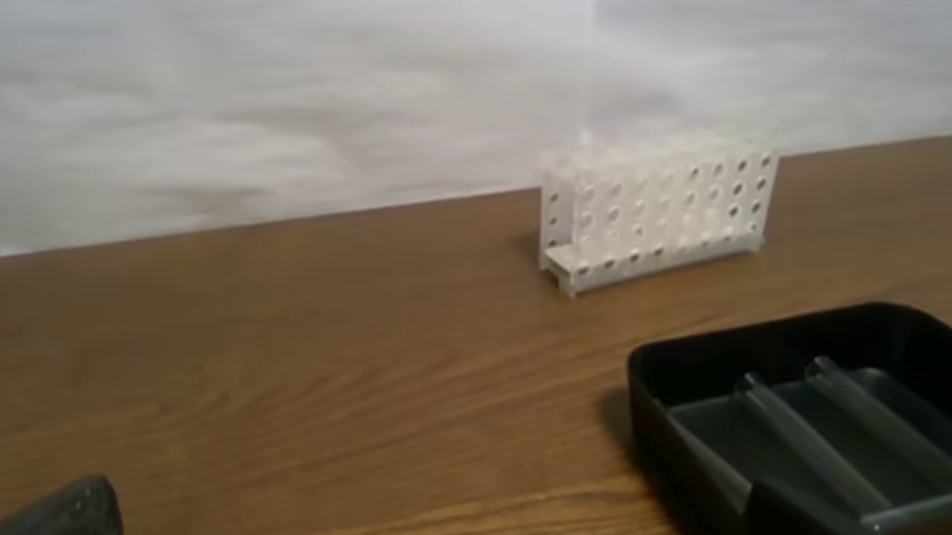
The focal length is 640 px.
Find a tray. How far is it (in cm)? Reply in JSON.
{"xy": [675, 370], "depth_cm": 35.4}
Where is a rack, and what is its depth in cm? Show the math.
Position in the image: (659, 213)
Endpoints: (539, 233), (775, 174)
Size in pixels = sqrt((775 - 539)^2 + (233 - 174)^2) = 243 px
Real size ≈ 18.8 cm
Distance from the camera = focal length * real size / size in pixels = 640 * 18.8 / 243 = 49.5 cm
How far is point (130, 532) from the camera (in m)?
0.317
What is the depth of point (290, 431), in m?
0.373
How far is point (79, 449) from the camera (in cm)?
37.0
